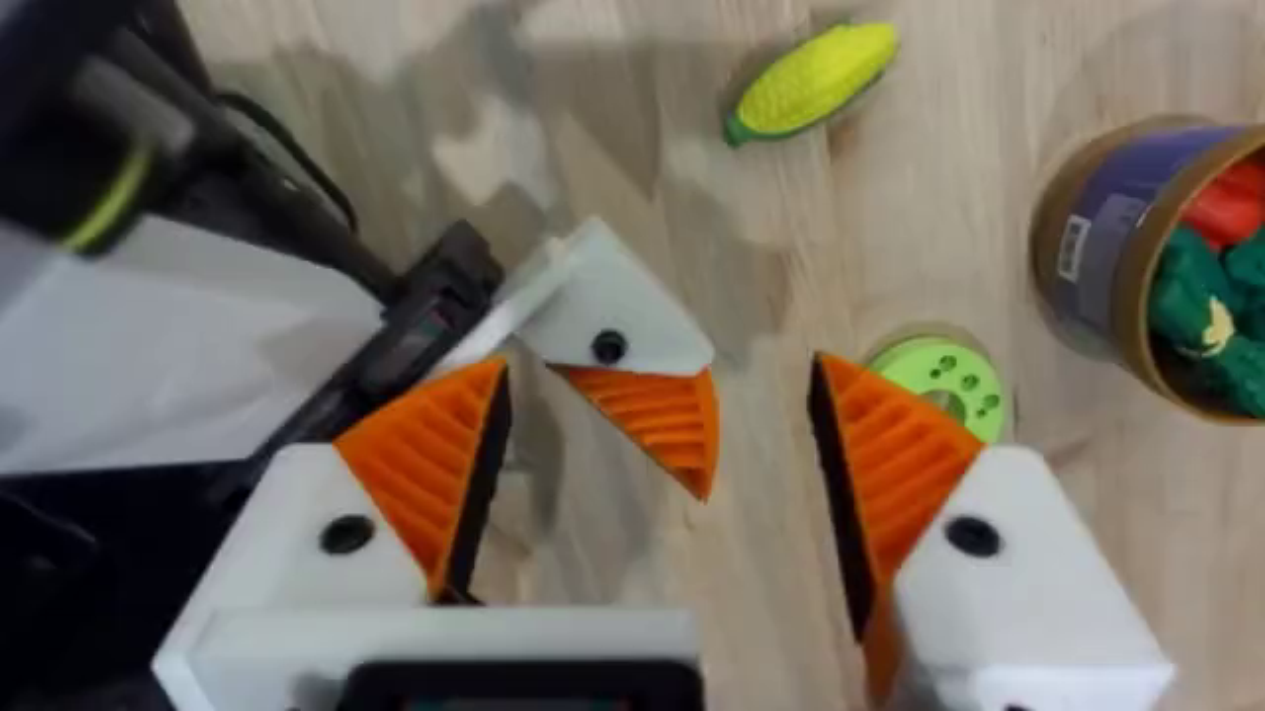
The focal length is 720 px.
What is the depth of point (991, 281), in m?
0.409
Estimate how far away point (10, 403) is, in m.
0.121
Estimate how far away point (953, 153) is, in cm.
38.3
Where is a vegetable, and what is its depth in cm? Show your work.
Pixel: (811, 79)
Edges: (788, 51), (831, 115)
Size in pixels = sqrt((831 - 788)^2 + (115 - 51)^2) = 77 px
Actual size ≈ 3.6 cm
Depth = focal length * actual size / size in pixels = 720 * 3.6 / 77 = 33.7 cm
